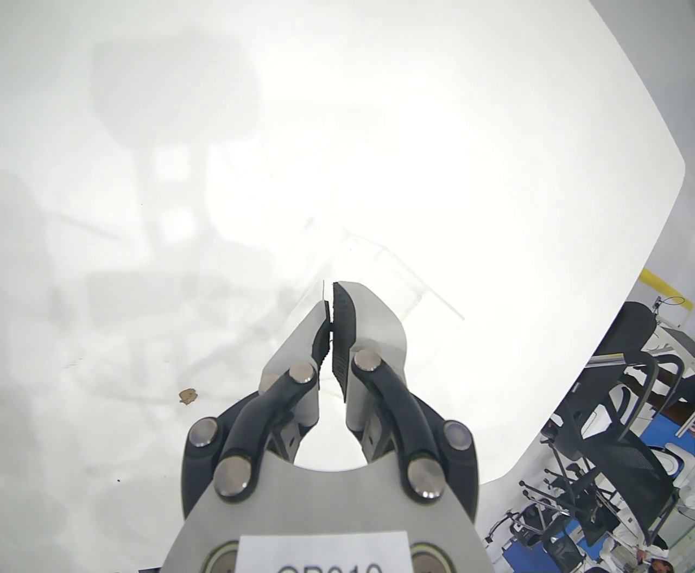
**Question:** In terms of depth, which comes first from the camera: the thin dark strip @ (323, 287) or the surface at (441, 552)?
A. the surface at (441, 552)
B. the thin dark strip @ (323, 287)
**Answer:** A.

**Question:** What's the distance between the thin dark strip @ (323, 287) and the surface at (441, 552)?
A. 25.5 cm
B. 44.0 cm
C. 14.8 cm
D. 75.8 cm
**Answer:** C.

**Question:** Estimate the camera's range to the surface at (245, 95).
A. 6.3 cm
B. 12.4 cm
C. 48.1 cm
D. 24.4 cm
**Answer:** B.

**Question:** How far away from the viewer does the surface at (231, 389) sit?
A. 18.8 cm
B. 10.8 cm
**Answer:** A.

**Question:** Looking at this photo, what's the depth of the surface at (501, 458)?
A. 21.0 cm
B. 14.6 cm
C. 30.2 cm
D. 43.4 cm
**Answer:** D.

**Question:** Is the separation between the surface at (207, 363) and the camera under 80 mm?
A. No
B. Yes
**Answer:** A.

